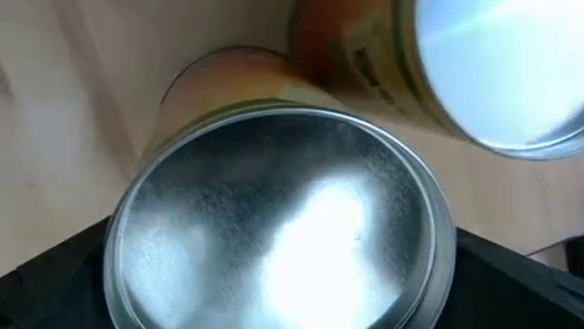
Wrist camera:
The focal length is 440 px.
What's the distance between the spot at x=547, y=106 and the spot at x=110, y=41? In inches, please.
7.3 inches.

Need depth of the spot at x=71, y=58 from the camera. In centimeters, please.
20.7 centimeters.

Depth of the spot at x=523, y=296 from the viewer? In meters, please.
0.074 meters.

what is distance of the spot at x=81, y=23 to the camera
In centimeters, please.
20.6 centimeters.

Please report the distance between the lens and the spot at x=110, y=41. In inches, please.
8.3 inches.

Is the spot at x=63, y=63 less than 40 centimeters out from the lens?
Yes.

